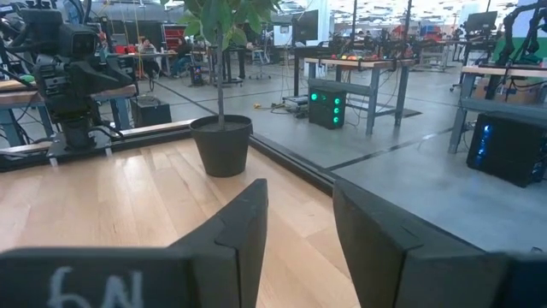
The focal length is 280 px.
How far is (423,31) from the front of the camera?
14.646 feet

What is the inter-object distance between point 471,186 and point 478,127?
1.776 ft

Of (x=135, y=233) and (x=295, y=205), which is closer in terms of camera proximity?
(x=135, y=233)

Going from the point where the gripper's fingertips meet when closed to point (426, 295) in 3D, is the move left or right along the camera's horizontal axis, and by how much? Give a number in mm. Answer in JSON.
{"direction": "right", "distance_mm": 19}

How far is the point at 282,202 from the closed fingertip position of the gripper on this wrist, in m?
0.342

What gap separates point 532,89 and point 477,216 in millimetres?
1496

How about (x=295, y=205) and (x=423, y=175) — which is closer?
(x=295, y=205)

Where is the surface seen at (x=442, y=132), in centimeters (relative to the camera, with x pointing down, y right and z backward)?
(-26.5, 204.7, -334.5)

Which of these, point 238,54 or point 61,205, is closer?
point 61,205

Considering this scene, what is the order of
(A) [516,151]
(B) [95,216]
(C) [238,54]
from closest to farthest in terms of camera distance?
(B) [95,216] < (A) [516,151] < (C) [238,54]

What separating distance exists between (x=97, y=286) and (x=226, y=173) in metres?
0.500

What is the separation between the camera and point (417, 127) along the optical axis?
11.325ft

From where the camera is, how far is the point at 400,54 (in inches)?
119.47

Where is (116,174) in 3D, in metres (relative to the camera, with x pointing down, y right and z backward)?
(0.040, -0.316, -0.554)

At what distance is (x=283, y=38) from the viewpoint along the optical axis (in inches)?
170.82

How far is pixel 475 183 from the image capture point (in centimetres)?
224.2

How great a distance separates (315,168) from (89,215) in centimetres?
37.9

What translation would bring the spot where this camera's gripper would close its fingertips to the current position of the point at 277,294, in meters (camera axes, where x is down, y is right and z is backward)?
(0.125, -0.007, -0.173)

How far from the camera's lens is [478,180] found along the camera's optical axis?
7.543 ft

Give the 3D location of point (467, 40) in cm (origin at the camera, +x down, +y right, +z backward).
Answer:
(-166.1, 284.6, -402.1)

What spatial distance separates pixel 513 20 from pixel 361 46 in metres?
1.358

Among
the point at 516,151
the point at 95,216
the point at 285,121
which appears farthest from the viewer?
the point at 285,121

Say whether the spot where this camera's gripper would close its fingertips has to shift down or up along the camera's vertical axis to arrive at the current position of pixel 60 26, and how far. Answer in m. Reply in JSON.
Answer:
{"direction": "up", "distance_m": 0.257}

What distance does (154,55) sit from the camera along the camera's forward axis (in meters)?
4.835

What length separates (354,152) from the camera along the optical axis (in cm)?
278.6

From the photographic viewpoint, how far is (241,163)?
1.773 ft

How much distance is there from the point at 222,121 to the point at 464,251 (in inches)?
19.25
